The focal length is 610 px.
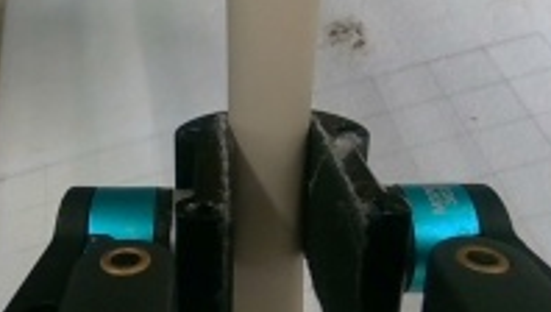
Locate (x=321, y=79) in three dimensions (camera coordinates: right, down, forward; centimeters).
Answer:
(1.9, -3.3, 26.0)

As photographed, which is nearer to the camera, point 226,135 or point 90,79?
point 226,135

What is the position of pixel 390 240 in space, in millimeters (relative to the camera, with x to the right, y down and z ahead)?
(14, 10, 76)

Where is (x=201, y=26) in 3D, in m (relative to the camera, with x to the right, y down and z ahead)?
(-0.037, -0.064, 0.294)

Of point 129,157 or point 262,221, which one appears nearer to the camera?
point 262,221

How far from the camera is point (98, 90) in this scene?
27.6 centimetres

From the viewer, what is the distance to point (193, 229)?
7.6 cm

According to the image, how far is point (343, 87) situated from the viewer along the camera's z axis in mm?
255

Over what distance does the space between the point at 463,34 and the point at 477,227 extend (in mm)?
204

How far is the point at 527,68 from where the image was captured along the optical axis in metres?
0.25

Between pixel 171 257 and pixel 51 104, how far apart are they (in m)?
0.23

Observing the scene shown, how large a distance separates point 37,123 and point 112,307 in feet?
0.75

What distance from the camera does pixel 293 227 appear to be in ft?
0.32

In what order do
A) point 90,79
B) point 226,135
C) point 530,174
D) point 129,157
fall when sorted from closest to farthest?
point 226,135 → point 530,174 → point 129,157 → point 90,79

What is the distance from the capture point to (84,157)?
25.1 centimetres

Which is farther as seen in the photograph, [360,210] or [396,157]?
[396,157]

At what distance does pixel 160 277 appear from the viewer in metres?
0.07

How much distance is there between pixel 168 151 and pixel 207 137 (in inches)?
6.17

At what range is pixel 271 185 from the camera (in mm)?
95

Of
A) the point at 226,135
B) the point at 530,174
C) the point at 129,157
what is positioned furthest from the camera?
the point at 129,157

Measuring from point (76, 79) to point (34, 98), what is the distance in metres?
0.02

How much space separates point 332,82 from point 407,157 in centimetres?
4.9

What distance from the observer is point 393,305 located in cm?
7.9
